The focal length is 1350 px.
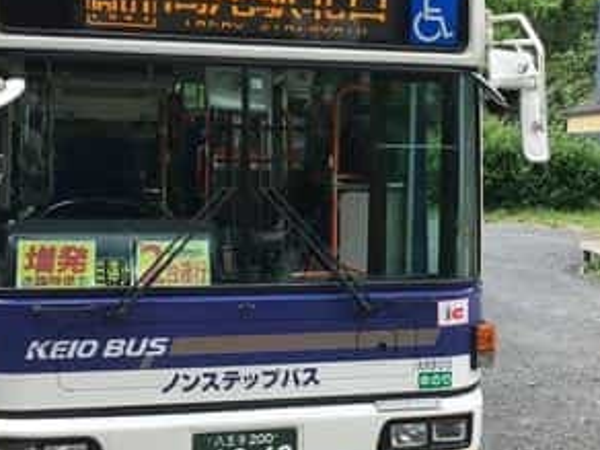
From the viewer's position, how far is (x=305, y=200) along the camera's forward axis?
20.0 ft

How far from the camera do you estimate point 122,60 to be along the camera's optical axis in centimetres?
600

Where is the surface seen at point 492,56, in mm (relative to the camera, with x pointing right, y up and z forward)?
(938, 826, 6563)

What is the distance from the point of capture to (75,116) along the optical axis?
5.95m

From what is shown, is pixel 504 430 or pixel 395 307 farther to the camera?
pixel 504 430

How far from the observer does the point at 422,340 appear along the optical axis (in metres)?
6.15

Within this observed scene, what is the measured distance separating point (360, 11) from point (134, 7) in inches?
40.1

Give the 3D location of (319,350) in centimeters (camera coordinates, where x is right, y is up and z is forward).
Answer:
(9, -56, 605)

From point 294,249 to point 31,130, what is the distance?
1.23 meters

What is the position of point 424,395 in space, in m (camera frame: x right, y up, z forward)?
(0.57, -0.78, 6.17)

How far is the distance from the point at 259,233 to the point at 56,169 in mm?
903

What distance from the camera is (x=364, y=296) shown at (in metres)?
6.06

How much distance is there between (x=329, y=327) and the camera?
6.04m

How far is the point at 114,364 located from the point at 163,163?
0.89 m

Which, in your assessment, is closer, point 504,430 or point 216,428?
point 216,428

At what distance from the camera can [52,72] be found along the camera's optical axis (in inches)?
234

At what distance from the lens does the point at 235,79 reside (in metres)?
6.08

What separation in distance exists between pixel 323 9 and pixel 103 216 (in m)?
1.37

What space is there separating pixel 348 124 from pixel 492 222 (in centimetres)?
2607

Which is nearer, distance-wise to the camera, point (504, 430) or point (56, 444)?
point (56, 444)

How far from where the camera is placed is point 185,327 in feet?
19.4
